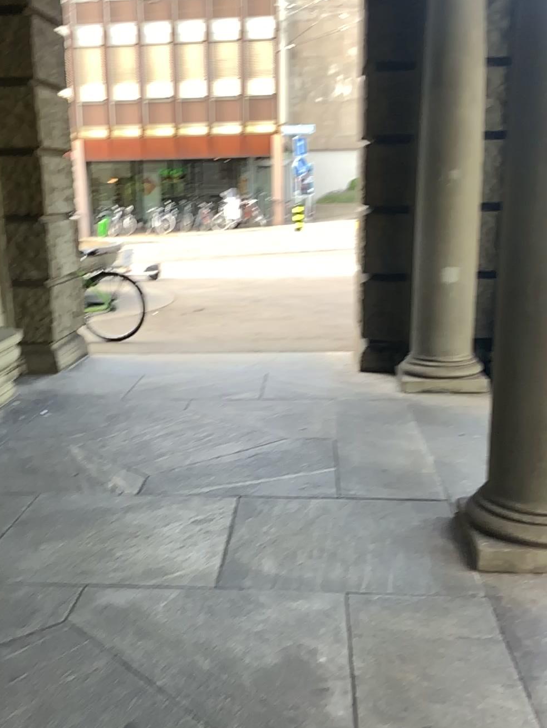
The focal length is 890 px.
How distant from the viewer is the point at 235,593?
3.23 meters

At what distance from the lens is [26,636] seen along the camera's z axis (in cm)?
290

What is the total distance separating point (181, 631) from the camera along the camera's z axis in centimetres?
295

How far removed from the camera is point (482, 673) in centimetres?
271

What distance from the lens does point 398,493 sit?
426 cm

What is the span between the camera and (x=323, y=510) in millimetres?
4044

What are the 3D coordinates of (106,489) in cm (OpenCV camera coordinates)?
(-82, 62, 429)

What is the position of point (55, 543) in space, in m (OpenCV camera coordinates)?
(-0.91, 0.75, 3.66)

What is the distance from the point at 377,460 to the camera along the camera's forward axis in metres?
4.72

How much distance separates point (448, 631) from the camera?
297 centimetres

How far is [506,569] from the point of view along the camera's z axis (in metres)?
3.42
